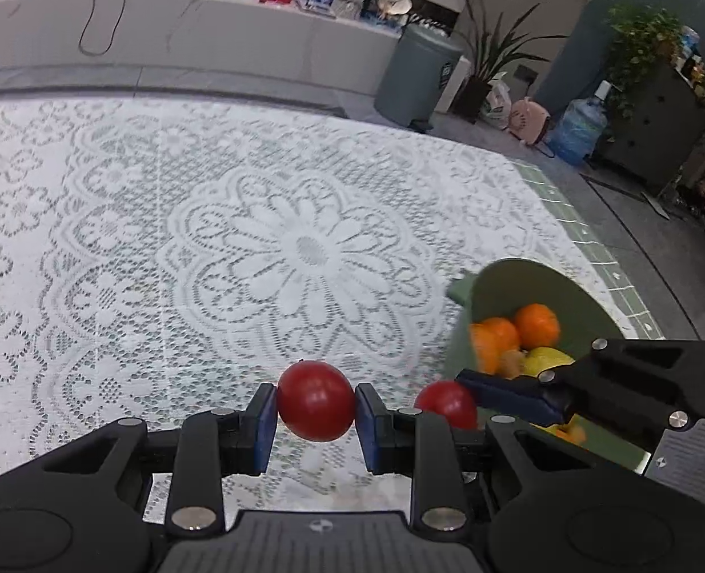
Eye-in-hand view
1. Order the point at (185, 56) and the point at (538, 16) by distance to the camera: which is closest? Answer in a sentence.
For the point at (185, 56) versus the point at (538, 16), closer to the camera is the point at (185, 56).
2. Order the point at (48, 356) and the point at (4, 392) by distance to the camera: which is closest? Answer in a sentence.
For the point at (48, 356) versus the point at (4, 392), closer to the camera is the point at (4, 392).
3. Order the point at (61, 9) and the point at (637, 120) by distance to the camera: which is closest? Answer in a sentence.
For the point at (61, 9) versus the point at (637, 120), closer to the camera is the point at (61, 9).
